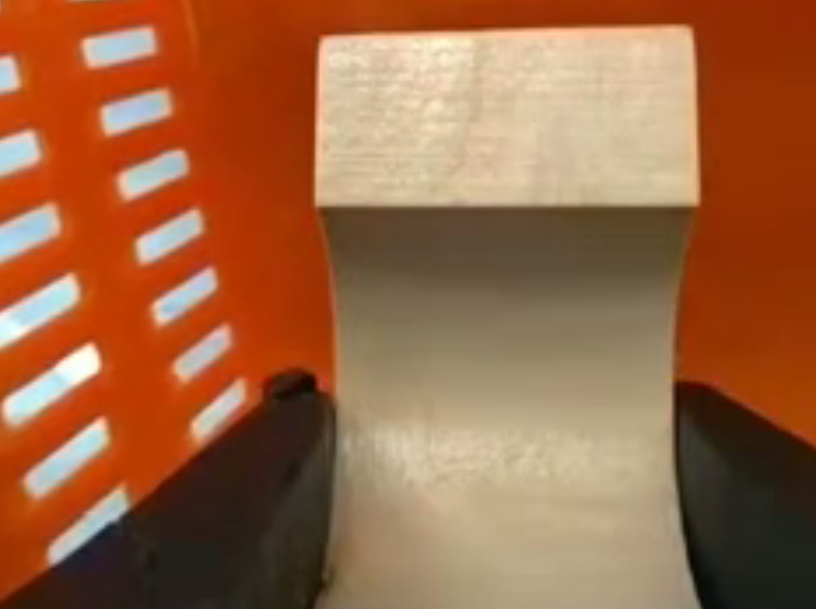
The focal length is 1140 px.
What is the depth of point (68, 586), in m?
0.07
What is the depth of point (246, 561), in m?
0.07
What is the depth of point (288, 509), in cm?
8.0
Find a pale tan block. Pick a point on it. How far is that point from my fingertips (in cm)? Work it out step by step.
Where the fingertips would meet: at (500, 429), depth ≈ 11.0 cm
Pale tan block: at (513, 397), depth ≈ 9.3 cm
Ahead = object depth - fingertip depth = 9.3 - 11.0 = -1.7 cm
Right of the fingertips ≈ -0.1 cm
Down from the fingertips ≈ -0.6 cm
Distance = sqrt(ahead^2 + right^2 + down^2) = sqrt((-1.7)^2 + (-0.1)^2 + (-0.6)^2) = 1.8 cm
